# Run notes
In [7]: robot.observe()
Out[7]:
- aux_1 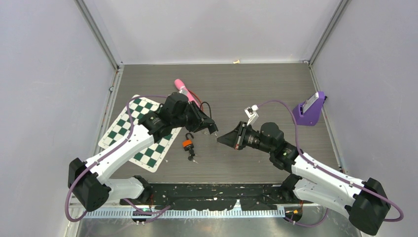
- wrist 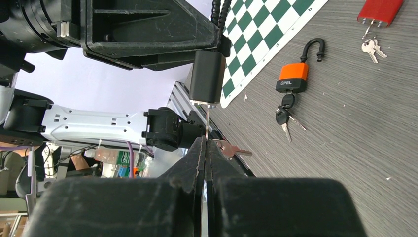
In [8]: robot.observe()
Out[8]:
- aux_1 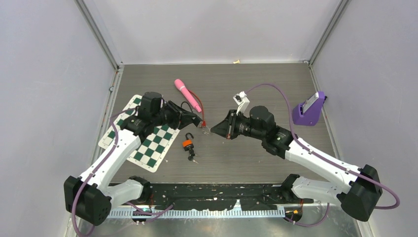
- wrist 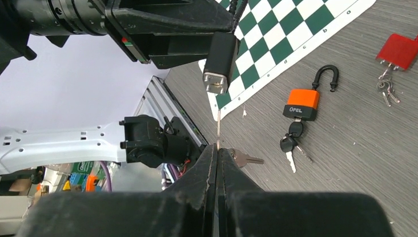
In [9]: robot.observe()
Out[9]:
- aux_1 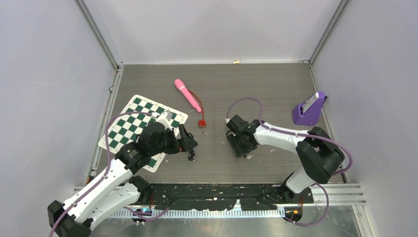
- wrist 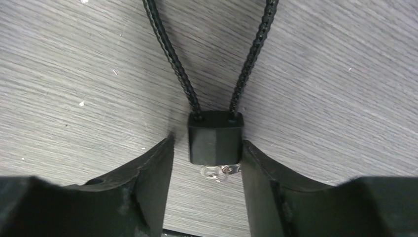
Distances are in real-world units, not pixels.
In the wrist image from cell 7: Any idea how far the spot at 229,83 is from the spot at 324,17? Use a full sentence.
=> A straight line from the spot at 229,83 to the spot at 324,17 would be 229 millimetres long.
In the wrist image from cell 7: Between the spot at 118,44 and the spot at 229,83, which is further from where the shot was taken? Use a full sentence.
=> Ranking the spot at 229,83 and the spot at 118,44 by depth, the farther comes out as the spot at 229,83.
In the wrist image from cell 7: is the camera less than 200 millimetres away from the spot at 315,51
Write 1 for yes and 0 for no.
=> 0
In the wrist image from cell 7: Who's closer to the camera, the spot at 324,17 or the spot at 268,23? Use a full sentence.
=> In the depth comparison of the spot at 324,17 and the spot at 268,23, the closer one is the spot at 324,17.
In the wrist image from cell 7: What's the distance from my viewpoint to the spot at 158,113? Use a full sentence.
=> Relative to the camera, the spot at 158,113 sits at a depth of 470 millimetres.
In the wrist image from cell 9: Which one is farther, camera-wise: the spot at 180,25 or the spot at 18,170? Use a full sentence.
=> Checking the spot at 180,25 against the spot at 18,170, the farther from the camera turns out to be the spot at 18,170.
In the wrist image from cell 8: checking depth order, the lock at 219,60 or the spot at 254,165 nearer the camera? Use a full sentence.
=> Of the lock at 219,60 and the spot at 254,165, the camera is closer to the lock at 219,60.
